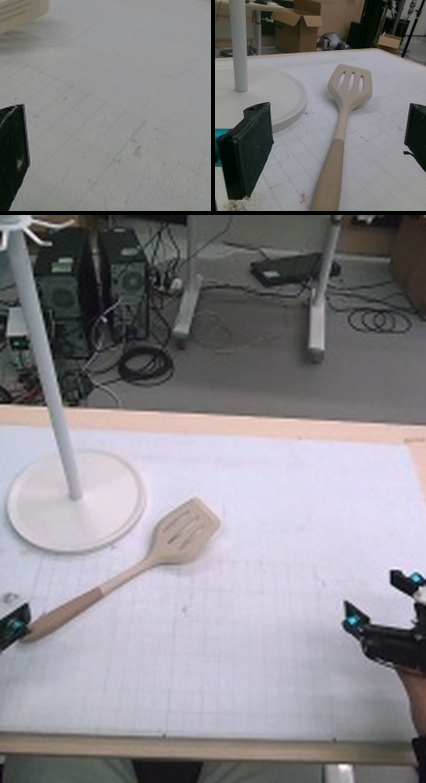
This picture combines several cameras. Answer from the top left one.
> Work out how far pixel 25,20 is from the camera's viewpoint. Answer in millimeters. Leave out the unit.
310
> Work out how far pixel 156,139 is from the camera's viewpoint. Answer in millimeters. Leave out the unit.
221
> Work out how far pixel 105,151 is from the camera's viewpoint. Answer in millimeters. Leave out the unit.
212
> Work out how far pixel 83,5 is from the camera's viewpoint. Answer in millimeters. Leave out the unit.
397
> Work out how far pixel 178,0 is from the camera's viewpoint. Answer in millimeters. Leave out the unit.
413
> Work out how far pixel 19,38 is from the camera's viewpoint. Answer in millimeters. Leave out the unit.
330
